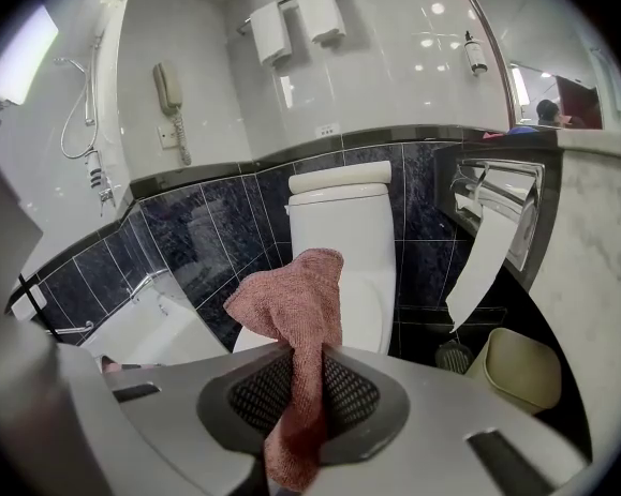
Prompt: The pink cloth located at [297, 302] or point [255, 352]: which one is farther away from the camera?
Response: The pink cloth located at [297, 302].

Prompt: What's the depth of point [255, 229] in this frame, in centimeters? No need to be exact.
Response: 80 cm.

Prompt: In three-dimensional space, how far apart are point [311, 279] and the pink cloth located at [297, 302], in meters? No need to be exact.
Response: 0.02 m.

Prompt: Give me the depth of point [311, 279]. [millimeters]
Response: 114 mm.

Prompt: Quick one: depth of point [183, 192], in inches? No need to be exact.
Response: 18 in.

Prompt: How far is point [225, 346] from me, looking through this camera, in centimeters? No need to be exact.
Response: 58 cm.

